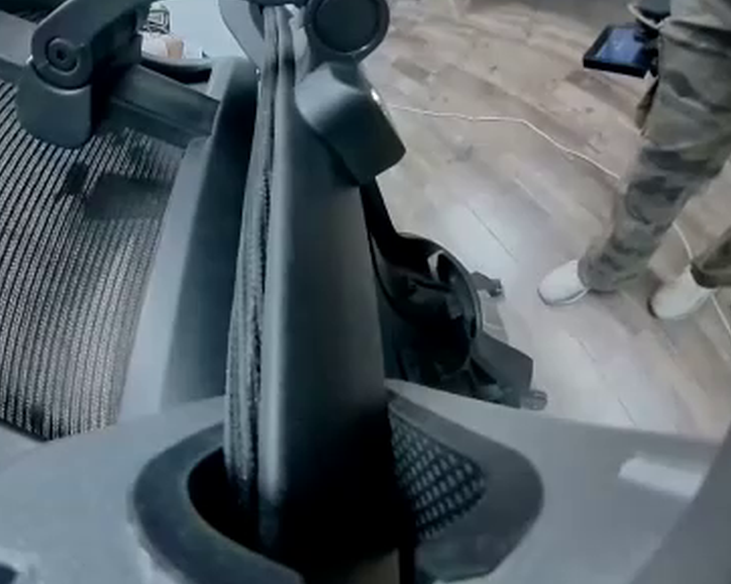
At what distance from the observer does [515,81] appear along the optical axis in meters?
1.156

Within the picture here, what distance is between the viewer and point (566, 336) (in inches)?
35.05

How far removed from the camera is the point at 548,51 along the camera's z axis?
108.3cm

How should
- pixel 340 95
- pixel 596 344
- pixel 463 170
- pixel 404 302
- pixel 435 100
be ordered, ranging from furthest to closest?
1. pixel 435 100
2. pixel 463 170
3. pixel 596 344
4. pixel 404 302
5. pixel 340 95

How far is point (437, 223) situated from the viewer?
1229 mm

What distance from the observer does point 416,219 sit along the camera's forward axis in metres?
1.286

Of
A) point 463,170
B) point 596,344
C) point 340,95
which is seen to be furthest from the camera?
point 463,170

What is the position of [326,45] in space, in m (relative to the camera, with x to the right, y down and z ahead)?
(-0.017, -0.124, 0.122)

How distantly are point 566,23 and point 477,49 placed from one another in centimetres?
49.8

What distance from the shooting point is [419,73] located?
1502mm

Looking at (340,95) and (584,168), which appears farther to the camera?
(584,168)

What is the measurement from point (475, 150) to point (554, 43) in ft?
2.430

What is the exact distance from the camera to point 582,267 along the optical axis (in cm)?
89.9

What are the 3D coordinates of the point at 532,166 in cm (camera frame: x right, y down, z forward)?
(66.1, -46.2, 105.8)

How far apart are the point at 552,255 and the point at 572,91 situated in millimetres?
743

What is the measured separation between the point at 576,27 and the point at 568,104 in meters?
0.546

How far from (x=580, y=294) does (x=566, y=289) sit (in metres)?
0.051

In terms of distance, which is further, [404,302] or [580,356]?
[580,356]

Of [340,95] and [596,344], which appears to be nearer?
[340,95]

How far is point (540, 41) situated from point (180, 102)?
1.755 meters

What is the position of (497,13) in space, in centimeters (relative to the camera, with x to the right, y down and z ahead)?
(84.3, -158.4, 128.4)

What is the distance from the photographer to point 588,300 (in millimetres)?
875

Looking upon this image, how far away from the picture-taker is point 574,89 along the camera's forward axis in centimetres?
99.7
